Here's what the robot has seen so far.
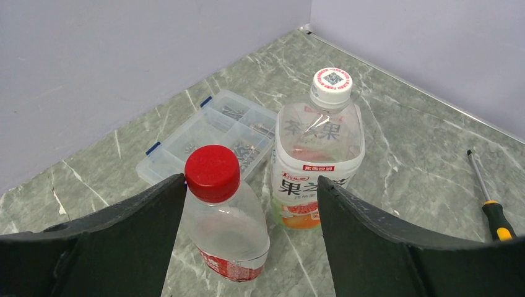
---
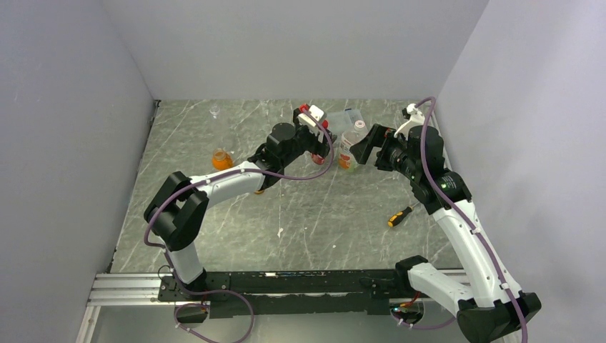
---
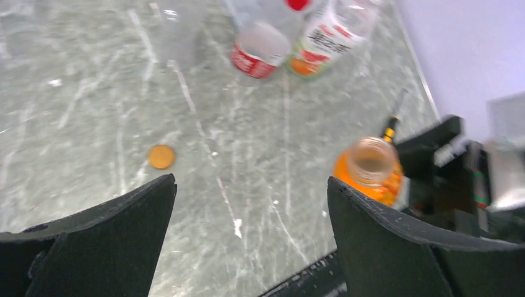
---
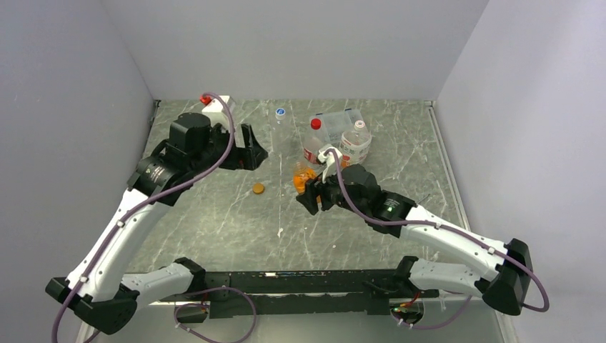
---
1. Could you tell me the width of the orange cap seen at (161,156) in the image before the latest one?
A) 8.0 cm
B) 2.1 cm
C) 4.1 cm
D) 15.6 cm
C
